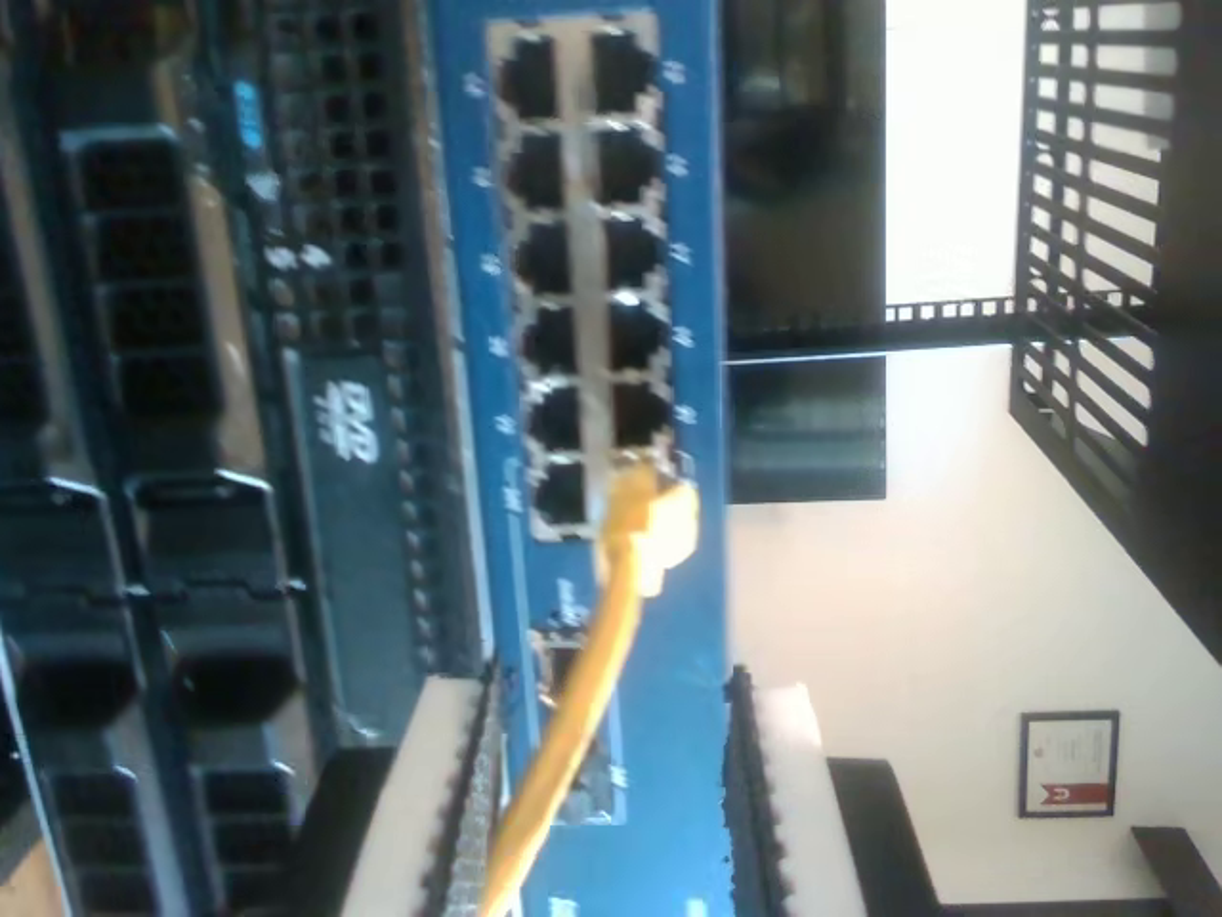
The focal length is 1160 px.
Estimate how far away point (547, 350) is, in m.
0.20
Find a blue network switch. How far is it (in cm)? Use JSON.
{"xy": [575, 106], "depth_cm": 18.4}
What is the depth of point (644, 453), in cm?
20.4
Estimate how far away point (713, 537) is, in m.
0.21
